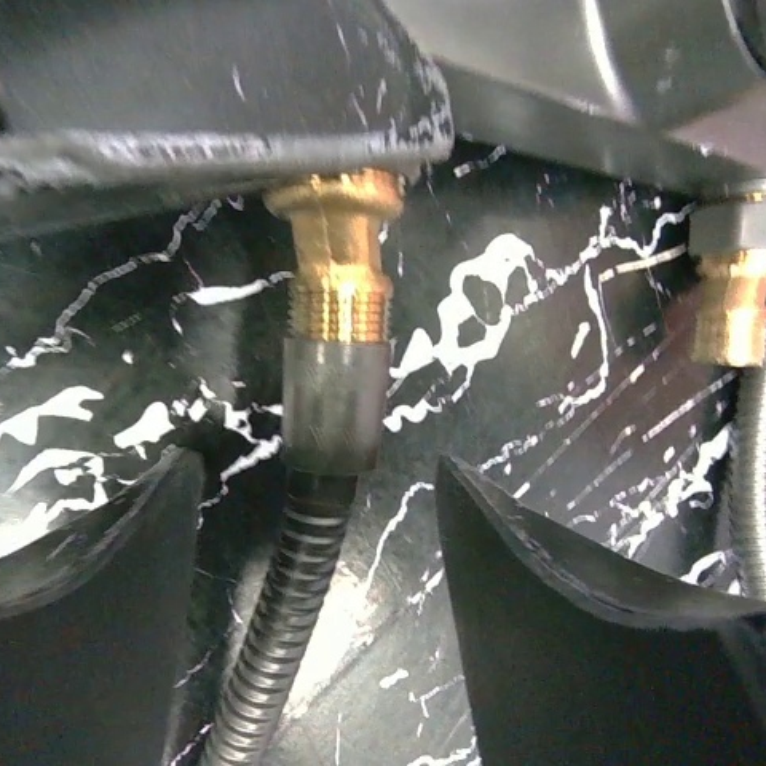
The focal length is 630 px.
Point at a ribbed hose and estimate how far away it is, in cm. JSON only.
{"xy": [319, 501], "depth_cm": 12.3}
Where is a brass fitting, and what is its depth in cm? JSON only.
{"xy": [337, 214], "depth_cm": 10.7}
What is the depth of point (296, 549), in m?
0.126
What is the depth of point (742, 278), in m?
0.180
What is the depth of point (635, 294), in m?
0.196
